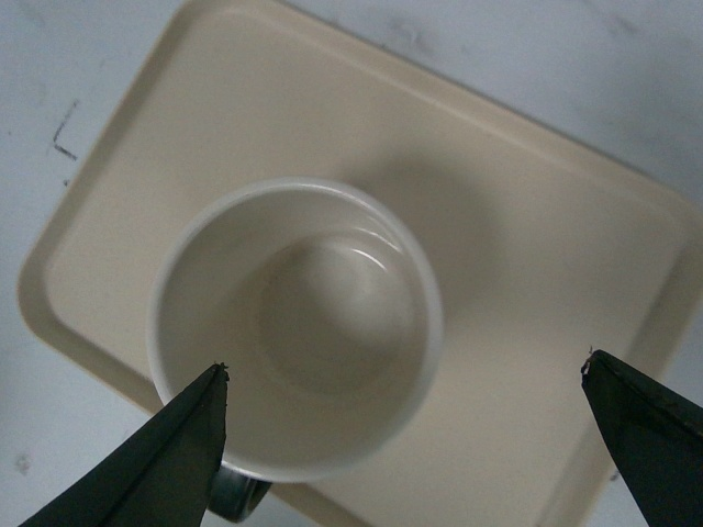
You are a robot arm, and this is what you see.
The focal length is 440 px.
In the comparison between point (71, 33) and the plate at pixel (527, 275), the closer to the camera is the plate at pixel (527, 275).
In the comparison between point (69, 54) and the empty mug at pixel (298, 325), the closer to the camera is the empty mug at pixel (298, 325).
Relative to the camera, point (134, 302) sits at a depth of 9.1 inches.
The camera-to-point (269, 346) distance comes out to 8.6 inches.
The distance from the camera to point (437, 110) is 8.7 inches.
